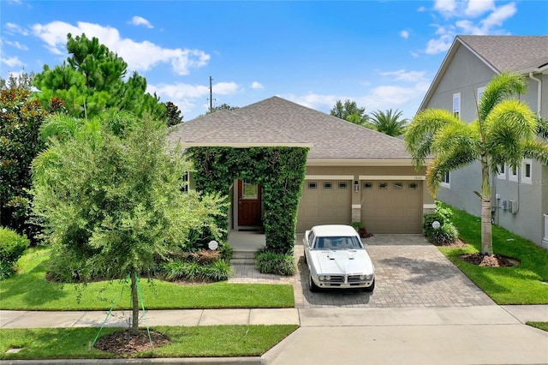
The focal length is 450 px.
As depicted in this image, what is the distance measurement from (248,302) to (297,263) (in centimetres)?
361

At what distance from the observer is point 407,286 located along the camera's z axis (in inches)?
480

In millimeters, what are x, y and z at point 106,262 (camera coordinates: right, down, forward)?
(-3053, 1460, 8281)

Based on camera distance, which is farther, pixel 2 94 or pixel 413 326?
pixel 2 94

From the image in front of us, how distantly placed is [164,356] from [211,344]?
893 mm

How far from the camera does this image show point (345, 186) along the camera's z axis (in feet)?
58.3

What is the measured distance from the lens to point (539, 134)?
1431cm

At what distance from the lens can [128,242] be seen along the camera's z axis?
803cm

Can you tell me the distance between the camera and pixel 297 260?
1463cm

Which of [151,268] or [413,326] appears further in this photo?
[151,268]

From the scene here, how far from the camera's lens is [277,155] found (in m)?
13.9

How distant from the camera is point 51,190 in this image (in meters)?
8.31

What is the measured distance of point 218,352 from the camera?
8273mm

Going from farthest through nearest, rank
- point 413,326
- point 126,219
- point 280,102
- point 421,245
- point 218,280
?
point 280,102 → point 421,245 → point 218,280 → point 413,326 → point 126,219

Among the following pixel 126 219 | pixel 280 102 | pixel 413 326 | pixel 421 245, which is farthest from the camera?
pixel 280 102

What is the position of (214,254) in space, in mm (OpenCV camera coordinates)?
(-1755, 2109, 13391)

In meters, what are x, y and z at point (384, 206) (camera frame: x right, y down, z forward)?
(4.32, 0.96, 17.83)

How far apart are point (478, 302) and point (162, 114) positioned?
25669 mm

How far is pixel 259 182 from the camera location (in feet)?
46.2

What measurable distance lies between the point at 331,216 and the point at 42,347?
11617mm

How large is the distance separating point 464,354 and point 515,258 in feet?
24.0

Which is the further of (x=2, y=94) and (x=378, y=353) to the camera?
(x=2, y=94)

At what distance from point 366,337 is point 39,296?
8138mm
